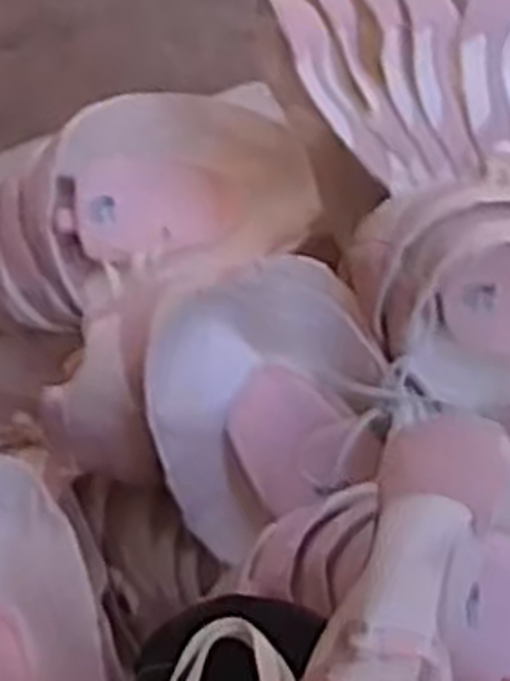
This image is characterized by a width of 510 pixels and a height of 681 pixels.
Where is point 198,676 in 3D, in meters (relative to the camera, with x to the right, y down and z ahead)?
(-0.024, 0.146, 0.492)

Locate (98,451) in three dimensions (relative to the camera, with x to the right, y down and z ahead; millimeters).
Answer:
(-104, 74, 760)

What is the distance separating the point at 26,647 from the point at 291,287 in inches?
10.84

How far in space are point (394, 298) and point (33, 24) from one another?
0.69 metres

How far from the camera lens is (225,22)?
1215mm

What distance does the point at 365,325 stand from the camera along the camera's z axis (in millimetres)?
719

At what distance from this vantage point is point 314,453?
2.403ft

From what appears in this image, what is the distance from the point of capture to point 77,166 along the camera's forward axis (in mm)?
900

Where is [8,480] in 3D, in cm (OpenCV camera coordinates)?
(-12.9, 7.3, 59.9)

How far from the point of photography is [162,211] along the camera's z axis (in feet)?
2.93

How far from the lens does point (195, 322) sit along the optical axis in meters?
0.72

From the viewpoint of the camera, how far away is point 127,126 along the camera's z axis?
90.2 centimetres

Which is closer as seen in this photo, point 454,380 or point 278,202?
point 454,380

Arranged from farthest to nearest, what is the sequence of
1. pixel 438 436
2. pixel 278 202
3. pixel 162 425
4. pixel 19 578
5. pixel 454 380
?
1. pixel 278 202
2. pixel 454 380
3. pixel 162 425
4. pixel 19 578
5. pixel 438 436

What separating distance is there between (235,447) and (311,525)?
112 millimetres

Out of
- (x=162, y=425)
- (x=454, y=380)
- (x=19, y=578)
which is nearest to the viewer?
(x=19, y=578)

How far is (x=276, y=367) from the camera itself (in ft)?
2.42

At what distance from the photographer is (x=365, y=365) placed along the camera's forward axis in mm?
719

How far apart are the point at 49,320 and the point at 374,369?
0.25 m

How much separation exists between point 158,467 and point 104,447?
0.135 feet

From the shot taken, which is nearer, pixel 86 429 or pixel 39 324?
pixel 86 429

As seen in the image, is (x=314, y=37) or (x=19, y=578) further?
(x=314, y=37)

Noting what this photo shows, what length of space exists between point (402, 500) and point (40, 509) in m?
0.24
